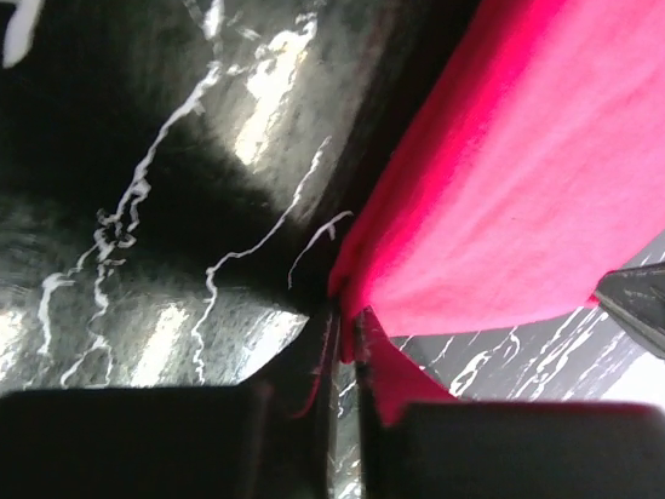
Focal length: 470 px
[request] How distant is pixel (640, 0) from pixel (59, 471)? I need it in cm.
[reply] Around 15.4 centimetres.
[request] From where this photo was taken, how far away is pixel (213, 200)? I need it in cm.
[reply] Around 10.3 centimetres.
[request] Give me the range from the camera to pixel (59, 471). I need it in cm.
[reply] Around 3.1 centimetres.
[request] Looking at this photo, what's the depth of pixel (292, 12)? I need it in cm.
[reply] Around 8.6 centimetres.
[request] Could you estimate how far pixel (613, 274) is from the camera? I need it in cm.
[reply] Around 27.2 centimetres.
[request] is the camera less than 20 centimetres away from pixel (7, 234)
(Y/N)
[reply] Y.
